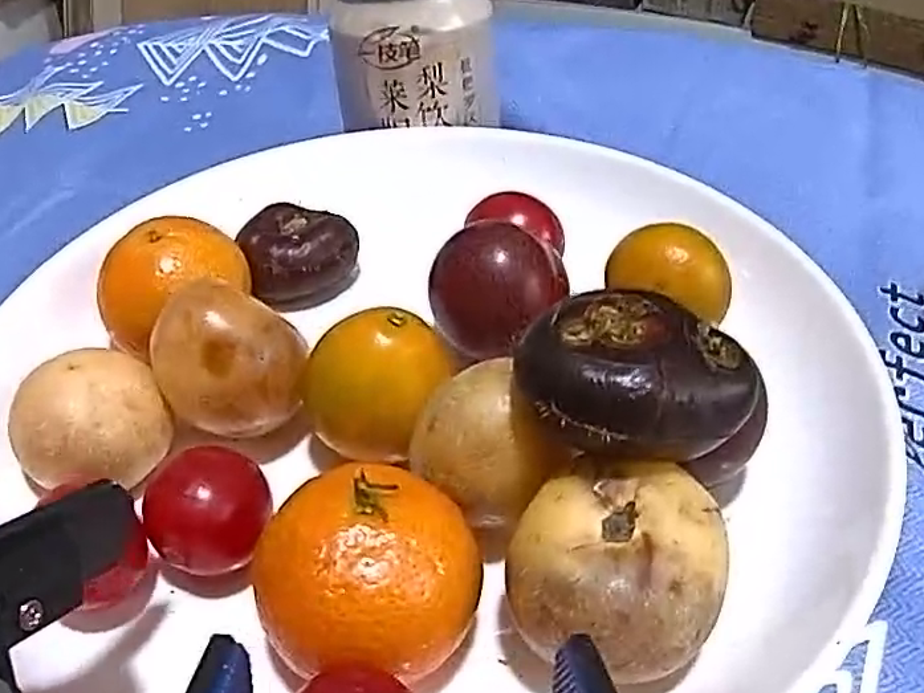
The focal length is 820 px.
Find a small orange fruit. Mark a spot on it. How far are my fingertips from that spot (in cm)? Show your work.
Where the fingertips would meet: at (412, 675), depth ≈ 12.9 cm
Small orange fruit: at (367, 571), depth ≈ 14.9 cm
Ahead = object depth - fingertip depth = 14.9 - 12.9 = 2.0 cm
Right of the fingertips ≈ -0.8 cm
Down from the fingertips ≈ -1.4 cm
Distance = √(ahead² + right² + down²) = √(2.0² + (-0.8)² + (-1.4)²) = 2.6 cm
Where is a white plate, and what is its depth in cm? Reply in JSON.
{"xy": [815, 505], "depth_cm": 17.5}
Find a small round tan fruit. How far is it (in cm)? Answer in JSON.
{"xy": [86, 415], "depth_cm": 19.7}
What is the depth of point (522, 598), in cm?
15.3
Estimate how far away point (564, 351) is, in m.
0.151
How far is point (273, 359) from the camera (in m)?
0.199
